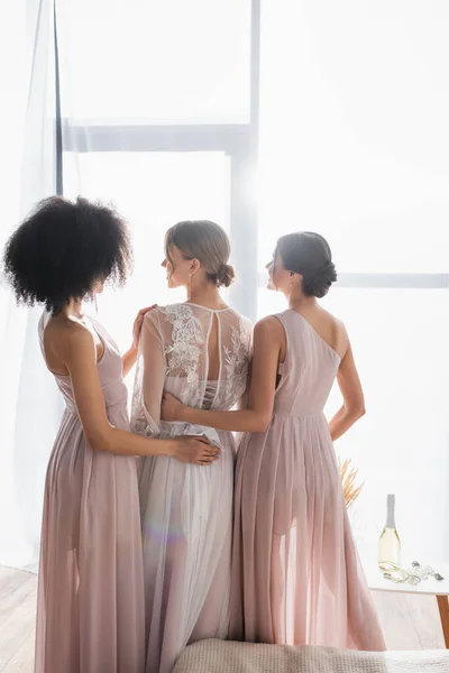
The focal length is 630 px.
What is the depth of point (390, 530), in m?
2.438
